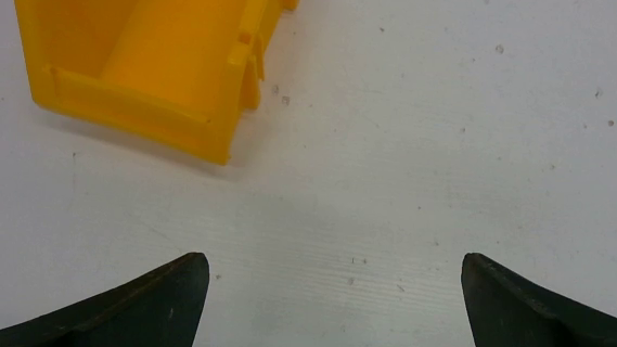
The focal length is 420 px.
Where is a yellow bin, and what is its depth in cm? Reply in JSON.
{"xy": [145, 41], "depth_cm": 29.8}
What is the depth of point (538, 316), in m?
0.088
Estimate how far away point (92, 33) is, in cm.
26.6
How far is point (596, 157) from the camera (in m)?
0.332
